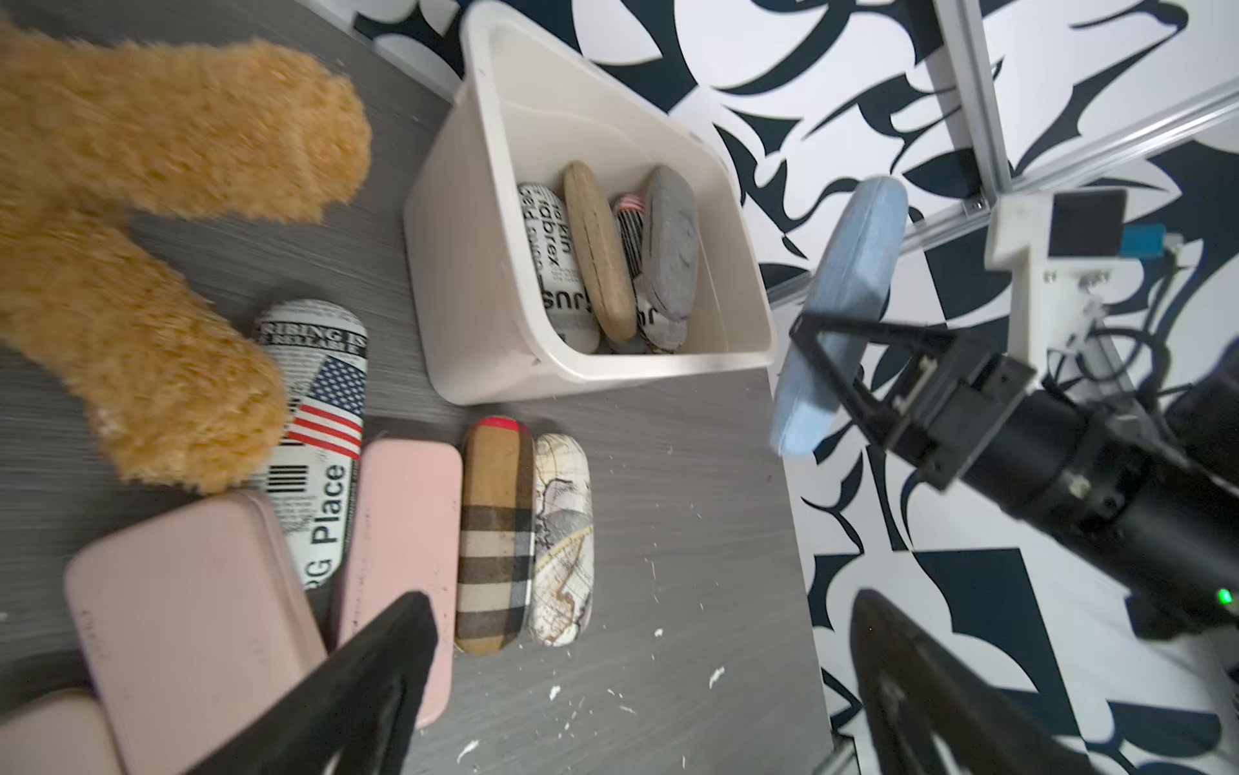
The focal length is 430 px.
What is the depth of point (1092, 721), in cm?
54.5
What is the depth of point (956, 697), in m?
0.065
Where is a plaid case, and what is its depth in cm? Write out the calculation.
Position in the image: (497, 504)
Opposite edges: (461, 534), (531, 537)
Span in pixels = √((531 - 461)² + (537 - 534)²) = 70 px
Real span ≈ 5.4 cm
Depth = focal length × real span / span in pixels = 430 × 5.4 / 70 = 33.2 cm
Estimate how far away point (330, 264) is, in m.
0.319
